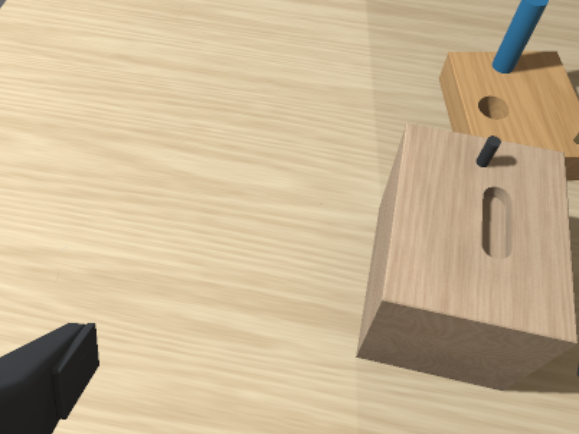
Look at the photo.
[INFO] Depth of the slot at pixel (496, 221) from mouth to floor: 0.006 m
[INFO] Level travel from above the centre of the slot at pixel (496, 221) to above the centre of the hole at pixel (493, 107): 0.097 m
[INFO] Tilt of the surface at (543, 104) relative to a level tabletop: 0°
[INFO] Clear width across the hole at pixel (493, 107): 0.016 m
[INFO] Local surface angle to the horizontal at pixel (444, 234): 0°
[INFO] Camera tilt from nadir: 30°
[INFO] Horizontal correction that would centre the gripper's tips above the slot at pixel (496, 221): 0.086 m
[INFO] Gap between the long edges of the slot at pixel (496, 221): 0.010 m
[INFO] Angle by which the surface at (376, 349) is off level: 90°
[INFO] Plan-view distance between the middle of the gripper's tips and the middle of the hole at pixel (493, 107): 0.177 m
